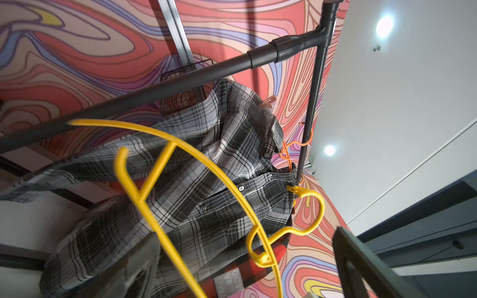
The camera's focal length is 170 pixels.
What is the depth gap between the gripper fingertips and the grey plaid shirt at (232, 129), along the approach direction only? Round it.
27 cm.

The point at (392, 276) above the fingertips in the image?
No.

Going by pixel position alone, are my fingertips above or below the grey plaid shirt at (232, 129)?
Below.

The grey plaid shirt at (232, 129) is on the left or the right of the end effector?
Left.

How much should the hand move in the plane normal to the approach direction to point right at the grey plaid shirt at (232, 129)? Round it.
1 cm left, 4 cm down.

